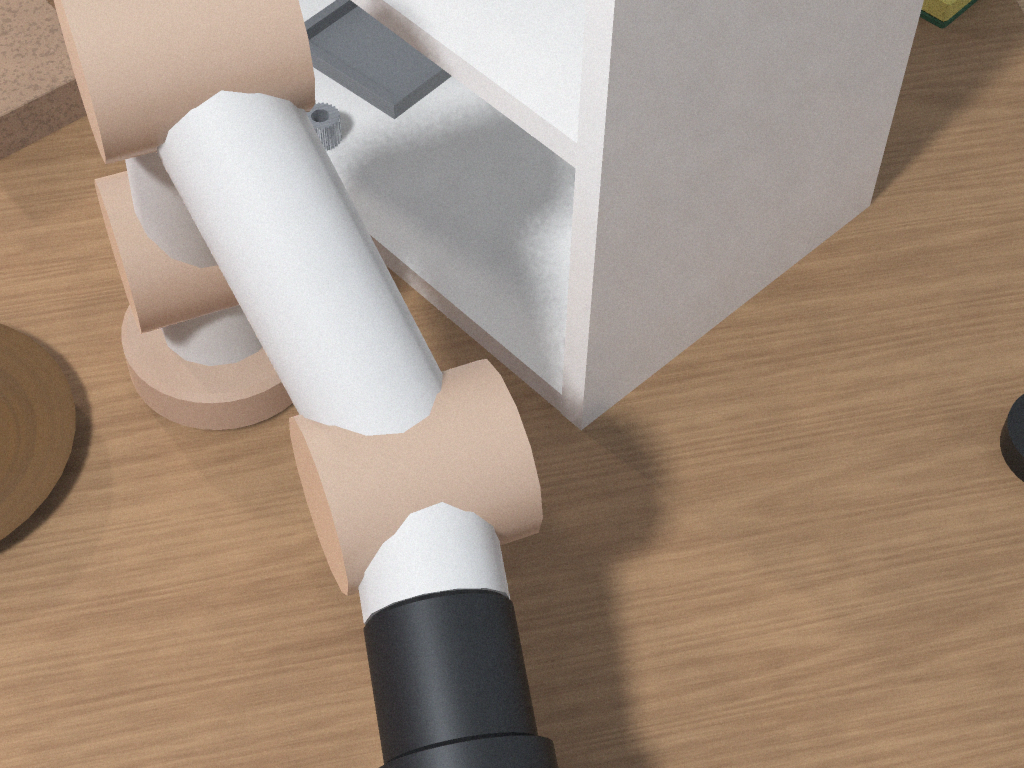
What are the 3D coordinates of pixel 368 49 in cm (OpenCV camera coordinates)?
(-10.2, -23.9, 120.3)

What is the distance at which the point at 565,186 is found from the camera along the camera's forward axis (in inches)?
44.38

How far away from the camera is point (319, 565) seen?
0.97m

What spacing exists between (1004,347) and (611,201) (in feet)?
1.09

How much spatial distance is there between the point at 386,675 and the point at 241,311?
296 millimetres

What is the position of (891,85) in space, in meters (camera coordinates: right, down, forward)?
(0.236, -0.186, 1.047)

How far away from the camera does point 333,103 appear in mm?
1173

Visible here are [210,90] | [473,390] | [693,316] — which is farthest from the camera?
[693,316]

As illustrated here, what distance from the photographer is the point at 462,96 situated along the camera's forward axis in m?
1.18

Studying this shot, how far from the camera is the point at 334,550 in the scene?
803 mm

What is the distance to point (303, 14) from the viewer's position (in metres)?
1.23

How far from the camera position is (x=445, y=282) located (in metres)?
1.07

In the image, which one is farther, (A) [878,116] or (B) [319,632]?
(A) [878,116]

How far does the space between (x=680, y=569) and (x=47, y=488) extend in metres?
0.37

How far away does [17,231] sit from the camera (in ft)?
3.67

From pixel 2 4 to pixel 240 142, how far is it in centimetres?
53.5

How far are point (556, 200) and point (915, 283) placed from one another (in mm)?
242

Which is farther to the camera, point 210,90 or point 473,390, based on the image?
point 473,390

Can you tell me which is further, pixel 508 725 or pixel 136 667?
pixel 136 667

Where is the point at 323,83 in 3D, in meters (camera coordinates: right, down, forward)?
(-0.133, -0.211, 1.185)

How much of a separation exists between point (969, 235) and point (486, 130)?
33.4cm

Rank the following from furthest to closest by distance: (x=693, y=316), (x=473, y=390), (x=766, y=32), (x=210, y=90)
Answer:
(x=693, y=316), (x=766, y=32), (x=473, y=390), (x=210, y=90)

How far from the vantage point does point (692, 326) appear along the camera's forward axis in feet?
3.45
